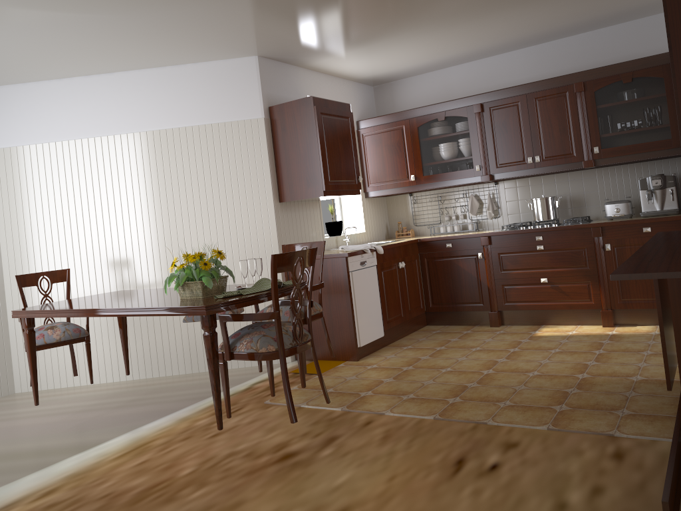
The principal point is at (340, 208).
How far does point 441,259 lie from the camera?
5.33 m

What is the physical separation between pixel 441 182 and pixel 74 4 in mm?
3348

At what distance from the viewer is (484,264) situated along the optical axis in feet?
16.7

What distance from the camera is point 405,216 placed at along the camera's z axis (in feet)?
20.2

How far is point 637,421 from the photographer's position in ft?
8.69

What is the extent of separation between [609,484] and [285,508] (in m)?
1.20

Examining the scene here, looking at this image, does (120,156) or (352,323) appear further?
(120,156)

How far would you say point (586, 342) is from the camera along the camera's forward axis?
164 inches

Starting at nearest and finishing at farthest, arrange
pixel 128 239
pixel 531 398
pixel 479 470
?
pixel 479 470 < pixel 531 398 < pixel 128 239

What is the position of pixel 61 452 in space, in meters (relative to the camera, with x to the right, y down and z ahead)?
(-1.49, 1.30, 3.14)

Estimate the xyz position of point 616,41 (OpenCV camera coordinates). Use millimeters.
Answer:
(2343, -1418, 4998)

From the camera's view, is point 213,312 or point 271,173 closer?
point 213,312

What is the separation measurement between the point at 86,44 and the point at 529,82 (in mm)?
3735

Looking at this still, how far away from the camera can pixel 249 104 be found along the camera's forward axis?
15.4 ft

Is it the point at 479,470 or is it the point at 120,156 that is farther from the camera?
the point at 120,156

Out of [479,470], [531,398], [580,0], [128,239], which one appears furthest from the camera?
[128,239]

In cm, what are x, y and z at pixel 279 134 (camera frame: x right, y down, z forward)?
(-49, -59, 470)

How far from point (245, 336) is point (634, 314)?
324 cm

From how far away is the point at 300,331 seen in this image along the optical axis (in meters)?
2.72

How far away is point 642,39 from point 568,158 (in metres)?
1.19

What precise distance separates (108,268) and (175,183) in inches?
33.9

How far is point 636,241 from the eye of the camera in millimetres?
4458

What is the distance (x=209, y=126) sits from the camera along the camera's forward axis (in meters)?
4.69
